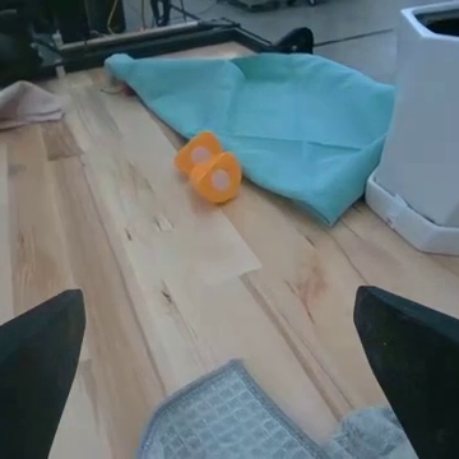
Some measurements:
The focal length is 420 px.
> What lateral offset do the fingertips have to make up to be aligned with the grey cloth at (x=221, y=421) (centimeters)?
0.9 to the right
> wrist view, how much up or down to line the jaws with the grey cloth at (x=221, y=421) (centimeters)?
10.1 down
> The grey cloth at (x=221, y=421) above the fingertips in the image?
no
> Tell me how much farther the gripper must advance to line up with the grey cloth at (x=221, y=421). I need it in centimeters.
6.0
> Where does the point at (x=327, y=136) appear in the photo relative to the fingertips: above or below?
above
